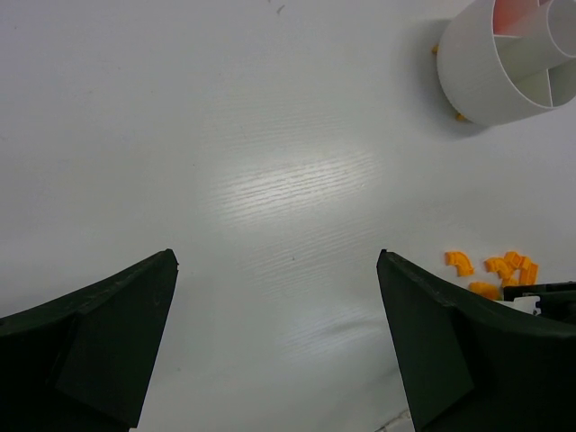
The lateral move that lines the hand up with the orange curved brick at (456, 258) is 0.21 meters to the right.
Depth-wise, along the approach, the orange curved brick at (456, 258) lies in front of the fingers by 0.15 meters.
